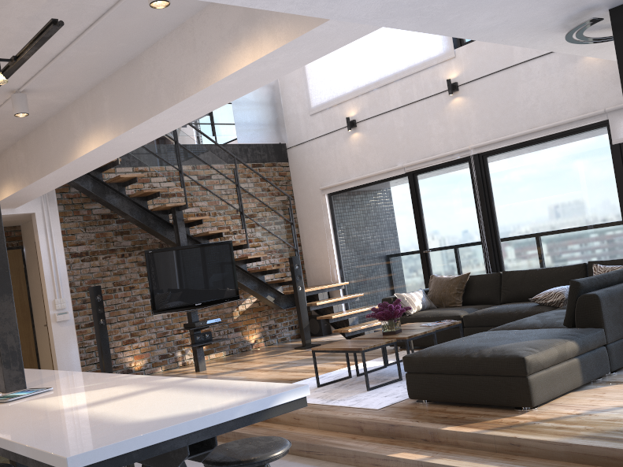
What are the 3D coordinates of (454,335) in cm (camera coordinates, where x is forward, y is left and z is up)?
(708, -145, -103)

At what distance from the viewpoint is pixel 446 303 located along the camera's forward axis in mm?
7749

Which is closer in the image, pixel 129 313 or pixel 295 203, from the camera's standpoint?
pixel 129 313

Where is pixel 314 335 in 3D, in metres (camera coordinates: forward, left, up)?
(10.30, -0.05, -1.52)

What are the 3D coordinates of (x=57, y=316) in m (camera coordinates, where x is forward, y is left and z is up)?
(8.05, 2.97, -0.96)

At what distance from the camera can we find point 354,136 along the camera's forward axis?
959cm

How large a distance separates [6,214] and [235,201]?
8.79 ft

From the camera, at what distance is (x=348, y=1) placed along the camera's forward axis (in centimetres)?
265

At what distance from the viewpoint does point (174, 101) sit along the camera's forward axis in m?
4.44

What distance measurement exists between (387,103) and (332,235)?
6.94 feet

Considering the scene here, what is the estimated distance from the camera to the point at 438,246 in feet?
28.9

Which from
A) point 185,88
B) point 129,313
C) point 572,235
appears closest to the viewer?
point 185,88

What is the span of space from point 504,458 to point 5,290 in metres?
2.71

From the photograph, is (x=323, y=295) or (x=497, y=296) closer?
(x=497, y=296)

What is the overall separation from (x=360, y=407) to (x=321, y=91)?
595cm

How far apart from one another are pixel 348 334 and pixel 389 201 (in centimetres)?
186

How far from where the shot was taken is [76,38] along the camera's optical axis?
4.24 metres

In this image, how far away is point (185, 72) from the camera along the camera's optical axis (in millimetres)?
4316

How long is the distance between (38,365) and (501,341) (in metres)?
7.11

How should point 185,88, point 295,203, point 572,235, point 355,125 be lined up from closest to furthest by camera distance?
point 185,88 → point 572,235 → point 355,125 → point 295,203

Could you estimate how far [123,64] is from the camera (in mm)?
4877

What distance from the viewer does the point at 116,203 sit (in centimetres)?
826

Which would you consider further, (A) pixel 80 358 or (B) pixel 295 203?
(B) pixel 295 203
